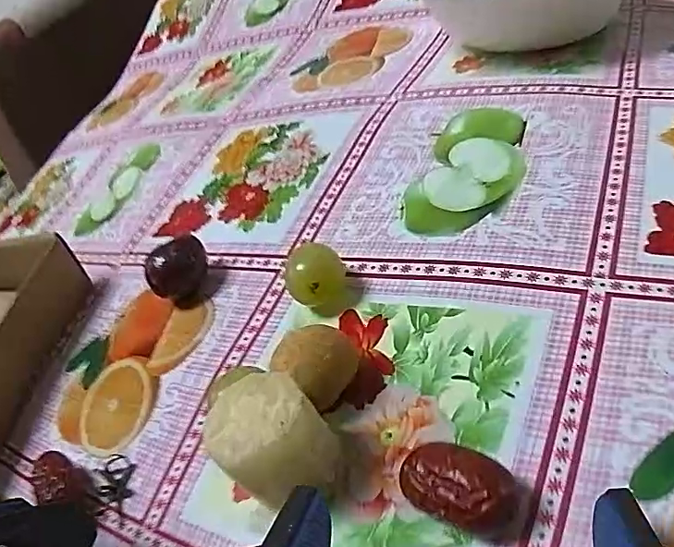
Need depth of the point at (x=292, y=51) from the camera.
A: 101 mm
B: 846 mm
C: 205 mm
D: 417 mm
D: 417 mm
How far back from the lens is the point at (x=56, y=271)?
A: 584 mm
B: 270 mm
B: 270 mm
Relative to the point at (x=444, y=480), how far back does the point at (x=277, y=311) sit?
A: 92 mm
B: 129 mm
A: 92 mm
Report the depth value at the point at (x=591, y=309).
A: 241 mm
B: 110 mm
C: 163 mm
C: 163 mm
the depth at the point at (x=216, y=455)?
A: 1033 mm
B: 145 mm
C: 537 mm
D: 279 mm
B: 145 mm
